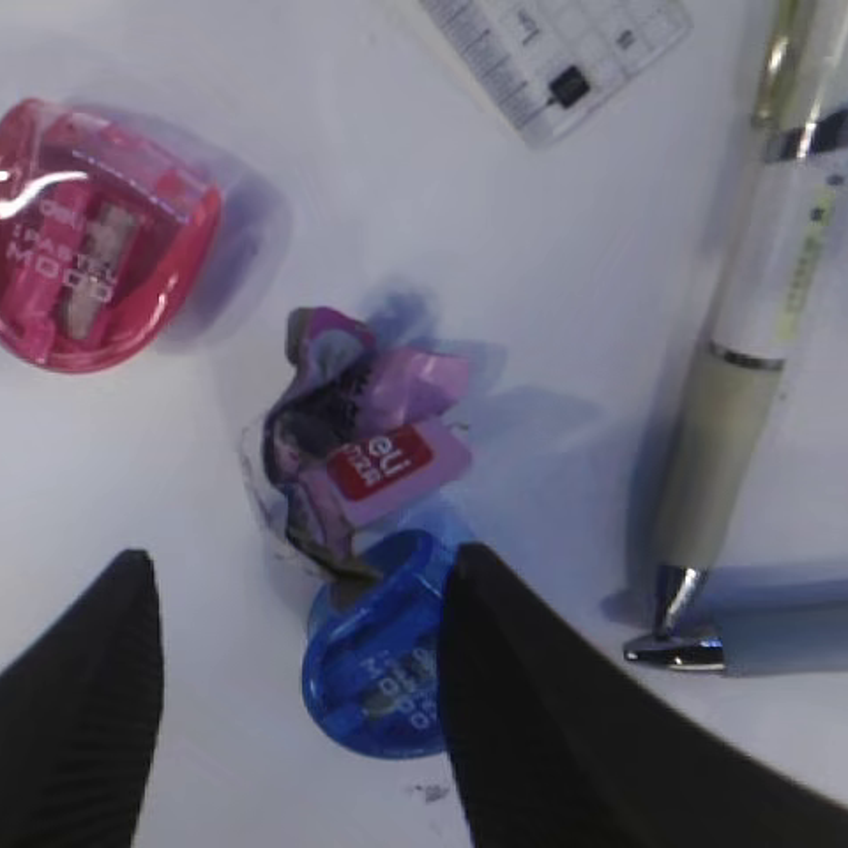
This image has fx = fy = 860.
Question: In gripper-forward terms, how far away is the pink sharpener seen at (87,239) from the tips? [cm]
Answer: Roughly 4 centimeters

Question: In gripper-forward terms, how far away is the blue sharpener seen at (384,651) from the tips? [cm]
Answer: Roughly 2 centimeters

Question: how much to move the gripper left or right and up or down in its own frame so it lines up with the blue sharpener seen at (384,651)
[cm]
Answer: 2 centimeters right; 3 centimeters down

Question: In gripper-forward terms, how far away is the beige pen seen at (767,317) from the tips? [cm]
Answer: Roughly 3 centimeters

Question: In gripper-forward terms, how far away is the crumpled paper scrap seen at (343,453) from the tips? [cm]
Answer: Roughly 2 centimeters

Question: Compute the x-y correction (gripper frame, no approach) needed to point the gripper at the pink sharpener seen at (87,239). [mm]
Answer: 32 millimeters left; 38 millimeters up

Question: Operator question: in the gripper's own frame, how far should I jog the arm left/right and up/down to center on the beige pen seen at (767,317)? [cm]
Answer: 8 centimeters right; 3 centimeters up

